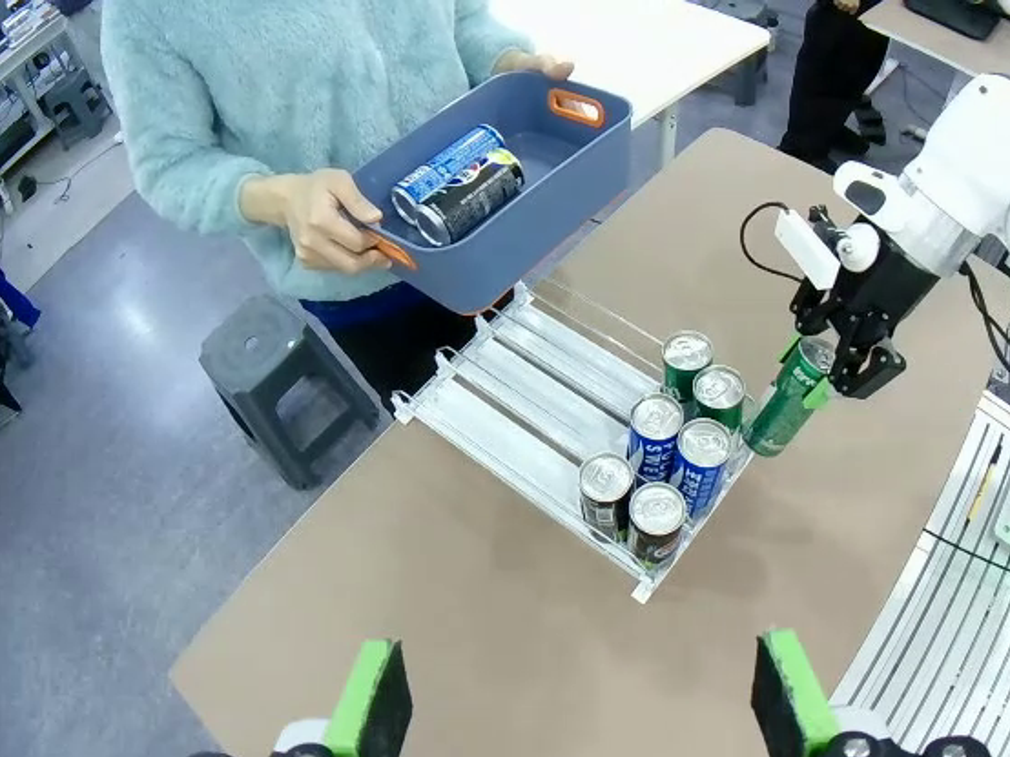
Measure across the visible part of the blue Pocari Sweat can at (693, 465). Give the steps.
True size ≈ 4.6 cm
Opposite edges: (676, 461), (723, 473)
Size in pixels = √((723 − 676)² + (473 − 461)²) = 49 px
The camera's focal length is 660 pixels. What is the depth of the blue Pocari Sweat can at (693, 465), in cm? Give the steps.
Distance from the camera = focal length × true size / size in pixels = 660 × 4.6 / 49 = 62.0 cm
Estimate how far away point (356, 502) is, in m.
0.743
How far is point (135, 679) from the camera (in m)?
1.471
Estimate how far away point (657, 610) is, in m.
0.671
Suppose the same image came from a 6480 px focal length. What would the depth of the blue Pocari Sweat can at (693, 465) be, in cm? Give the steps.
Distance from the camera = focal length × true size / size in pixels = 6480 × 4.6 / 49 = 608.3 cm
